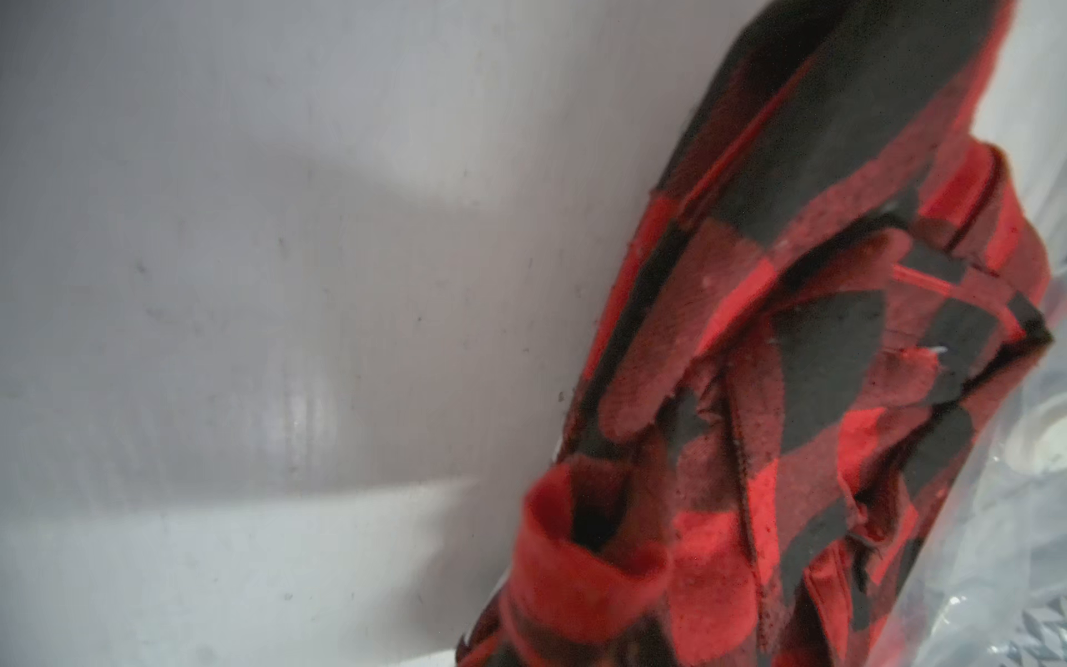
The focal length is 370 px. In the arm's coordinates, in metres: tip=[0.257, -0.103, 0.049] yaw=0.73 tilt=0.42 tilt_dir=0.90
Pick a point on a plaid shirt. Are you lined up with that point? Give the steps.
Plaid shirt: pixel (820, 334)
Spot straight below the gripper: (515, 491)
Offset right in the picture: about 0.048 m
Offset up in the picture: about 0.056 m
Picture right, in the arm's axes = (cos(yaw), sin(yaw)) = (cos(0.73), sin(0.73)) = (0.745, 0.667)
Picture up, in the arm's axes = (-sin(yaw), cos(yaw)) = (-0.667, 0.745)
Move = offset right * picture right + offset up * picture up = 0.048 * (0.745, 0.667) + 0.056 * (-0.667, 0.745) = (-0.002, 0.074) m
Goal = tip + move = (0.257, -0.103) + (-0.002, 0.074) = (0.255, -0.029) m
Distance to move = sqrt((-0.002)^2 + 0.074^2) = 0.074 m
Lined up (within 0.02 m)? 0.074 >= 0.02, so no
